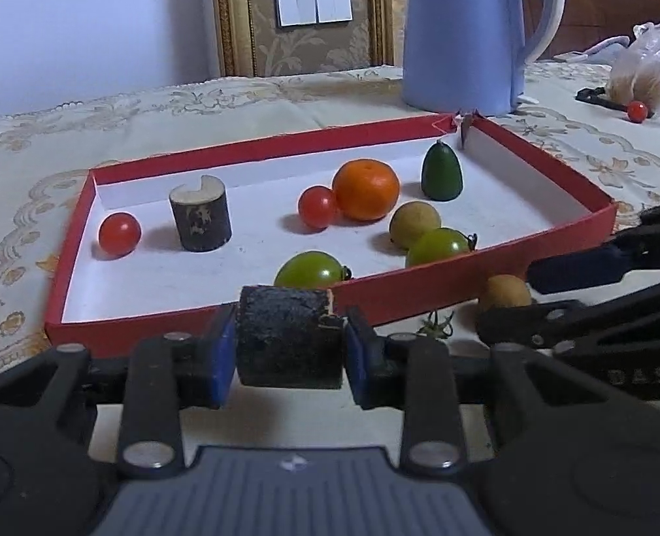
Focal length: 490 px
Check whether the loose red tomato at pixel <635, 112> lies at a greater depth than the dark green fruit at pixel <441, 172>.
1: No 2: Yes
2: Yes
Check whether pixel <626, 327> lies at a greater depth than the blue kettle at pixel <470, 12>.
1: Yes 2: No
2: No
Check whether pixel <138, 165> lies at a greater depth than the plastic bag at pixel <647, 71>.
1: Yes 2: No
2: No
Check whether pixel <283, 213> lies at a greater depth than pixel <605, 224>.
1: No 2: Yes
2: Yes
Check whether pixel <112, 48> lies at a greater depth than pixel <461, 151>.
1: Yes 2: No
1: Yes
